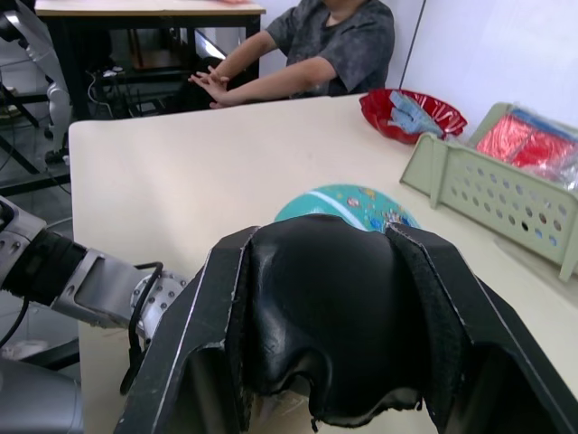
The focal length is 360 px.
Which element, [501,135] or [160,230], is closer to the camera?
[160,230]

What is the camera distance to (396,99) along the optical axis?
836mm

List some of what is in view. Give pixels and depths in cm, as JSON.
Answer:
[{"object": "black handle", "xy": [325, 307], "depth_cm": 6.6}]

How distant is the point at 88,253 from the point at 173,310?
0.979ft

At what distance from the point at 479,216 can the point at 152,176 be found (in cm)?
53.8

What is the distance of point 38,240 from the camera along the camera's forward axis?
293 mm

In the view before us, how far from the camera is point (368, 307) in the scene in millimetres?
67

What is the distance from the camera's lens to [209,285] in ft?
0.21

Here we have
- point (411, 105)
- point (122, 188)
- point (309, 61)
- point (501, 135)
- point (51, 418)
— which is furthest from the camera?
point (309, 61)

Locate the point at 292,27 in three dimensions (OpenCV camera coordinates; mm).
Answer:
(4, -736, 1377)

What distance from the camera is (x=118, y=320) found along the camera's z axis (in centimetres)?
30.9

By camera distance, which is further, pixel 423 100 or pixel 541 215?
pixel 423 100

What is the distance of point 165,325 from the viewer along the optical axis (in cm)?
6.0

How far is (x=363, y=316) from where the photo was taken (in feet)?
0.22

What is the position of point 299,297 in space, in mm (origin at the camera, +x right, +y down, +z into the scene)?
(2, 16, 67)

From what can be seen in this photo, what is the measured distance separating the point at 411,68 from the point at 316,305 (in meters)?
1.09

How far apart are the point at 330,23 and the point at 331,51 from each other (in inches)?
8.84

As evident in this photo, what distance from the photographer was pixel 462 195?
561 millimetres
